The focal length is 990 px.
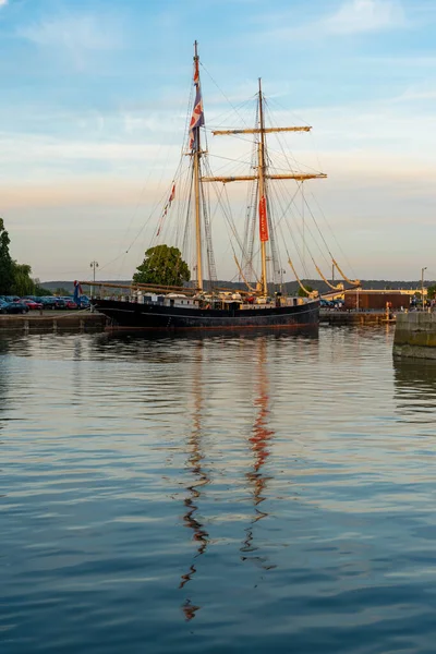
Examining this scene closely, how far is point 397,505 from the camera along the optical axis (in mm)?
14523

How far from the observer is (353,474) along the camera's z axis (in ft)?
56.5

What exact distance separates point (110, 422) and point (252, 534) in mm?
13062

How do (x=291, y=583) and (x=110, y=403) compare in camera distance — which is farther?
(x=110, y=403)

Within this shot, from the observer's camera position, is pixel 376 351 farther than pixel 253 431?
Yes

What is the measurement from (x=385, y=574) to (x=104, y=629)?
335 cm

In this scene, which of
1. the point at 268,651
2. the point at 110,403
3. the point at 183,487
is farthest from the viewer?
the point at 110,403

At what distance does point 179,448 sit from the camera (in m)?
20.7

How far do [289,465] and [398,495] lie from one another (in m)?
3.42

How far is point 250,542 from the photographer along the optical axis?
483 inches

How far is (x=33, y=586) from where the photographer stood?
33.8 feet

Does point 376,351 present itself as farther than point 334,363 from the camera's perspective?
Yes

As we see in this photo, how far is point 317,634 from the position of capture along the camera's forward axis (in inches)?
352

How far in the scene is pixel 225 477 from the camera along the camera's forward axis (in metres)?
17.1

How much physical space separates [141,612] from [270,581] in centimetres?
165

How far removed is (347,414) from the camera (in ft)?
89.6

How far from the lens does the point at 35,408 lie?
29.3 meters

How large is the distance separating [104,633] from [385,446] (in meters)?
12.8

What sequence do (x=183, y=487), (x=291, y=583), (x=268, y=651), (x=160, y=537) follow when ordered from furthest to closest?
(x=183, y=487), (x=160, y=537), (x=291, y=583), (x=268, y=651)

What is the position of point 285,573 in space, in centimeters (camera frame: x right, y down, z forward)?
(73, 270, 1083)

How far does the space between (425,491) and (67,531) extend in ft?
19.5

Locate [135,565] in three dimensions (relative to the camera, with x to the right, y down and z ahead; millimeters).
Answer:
(-928, 2685, 11148)

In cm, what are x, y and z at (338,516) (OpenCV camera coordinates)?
(167, 263, 1374)
